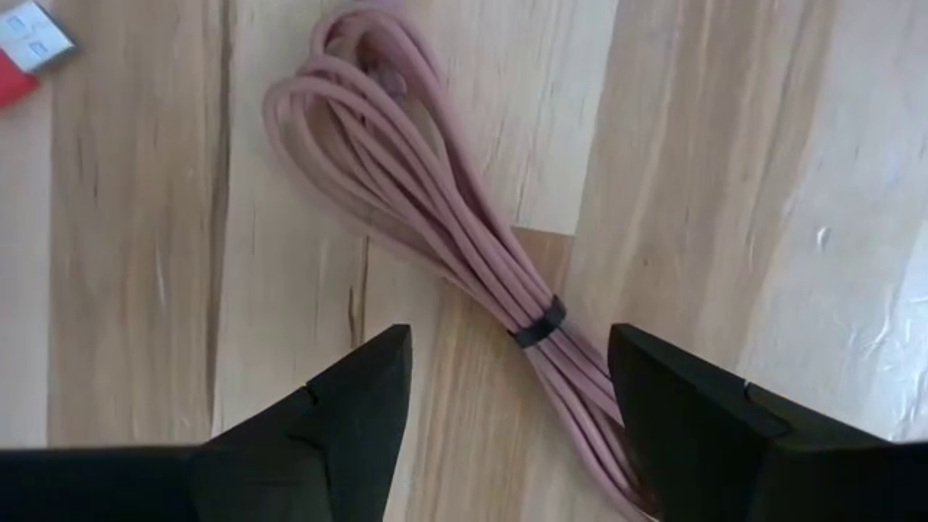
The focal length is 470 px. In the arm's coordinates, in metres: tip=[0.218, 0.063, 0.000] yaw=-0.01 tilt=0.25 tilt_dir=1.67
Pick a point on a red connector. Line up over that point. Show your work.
Red connector: at (29, 52)
Spot straight below the gripper: (516, 330)
Error right in the picture: about -0.115 m
Error up in the picture: about 0.066 m
Picture right, in the arm's axes = (cos(yaw), sin(yaw)) = (cos(-0.01), sin(-0.01)) = (1.000, -0.010)
Picture up, in the arm's axes = (-sin(yaw), cos(yaw)) = (0.010, 1.000)
Move = error right * picture right + error up * picture up = -0.115 * (1.000, -0.010) + 0.066 * (0.010, 1.000) = (-0.114, 0.067) m
Goal = tip + move = (0.218, 0.063) + (-0.114, 0.067) = (0.104, 0.130) m
Length of the move = sqrt((-0.114)^2 + 0.067^2) = 0.132 m
Lined up before the move (within 0.02 m)? 0.132 >= 0.02, so no
